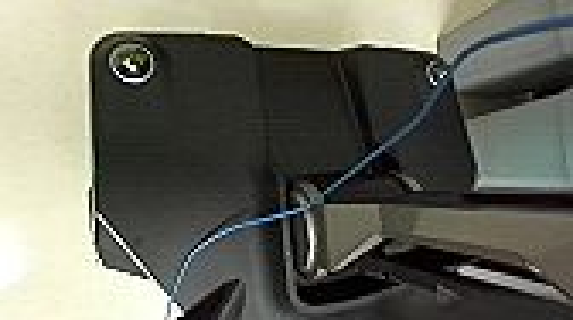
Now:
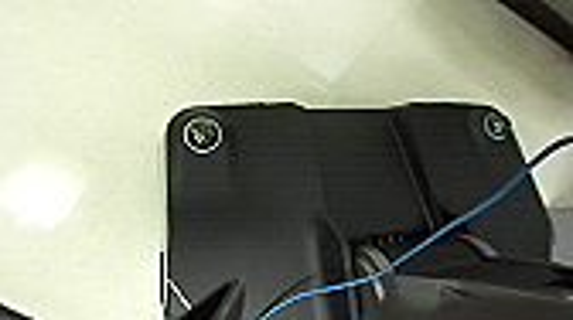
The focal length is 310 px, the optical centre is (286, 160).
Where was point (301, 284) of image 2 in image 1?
[237, 216]
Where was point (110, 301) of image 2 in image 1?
[48, 243]
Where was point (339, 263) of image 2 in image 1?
[274, 198]
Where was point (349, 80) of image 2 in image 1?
[305, 22]
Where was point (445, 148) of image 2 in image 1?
[388, 91]
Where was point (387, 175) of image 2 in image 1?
[330, 116]
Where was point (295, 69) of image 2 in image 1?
[247, 7]
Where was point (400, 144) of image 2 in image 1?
[346, 87]
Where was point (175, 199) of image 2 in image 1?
[102, 131]
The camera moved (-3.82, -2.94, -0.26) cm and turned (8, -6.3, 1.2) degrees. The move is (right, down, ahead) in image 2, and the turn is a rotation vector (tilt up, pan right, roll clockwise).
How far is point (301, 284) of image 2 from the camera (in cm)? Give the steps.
Same point in image 1: (237, 216)
Lens distortion: small
Corrected for the turn = (237, 216) rotated by (-8, 6.3, -1.2) degrees = (272, 262)
Shift in x = 272 - 301 = -29 px
Pixels from centre = 272 - 286 = -14 px
Depth = (focal length * move right - pixels from centre * move ahead) / shift = (310 * (-3.82) - (-14) * (-0.26)) / (-29) = (-1184.2 - 3.64) / (-29) = -1187.84 / (-29) = 41.0 cm
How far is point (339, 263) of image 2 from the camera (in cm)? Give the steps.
Same point in image 1: (274, 198)
Lens distortion: small
Corrected for the turn = (274, 198) rotated by (-8, 6.3, -1.2) degrees = (310, 243)
Shift in x = 310 - 339 = -29 px
Pixels from centre = 310 - 286 = 24 px
Depth = (focal length * move right - pixels from centre * move ahead) / shift = (310 * (-3.82) - 24 * (-0.26)) / (-29) = (-1184.2 - (-6.24)) / (-29) = -1177.96 / (-29) = 40.6 cm
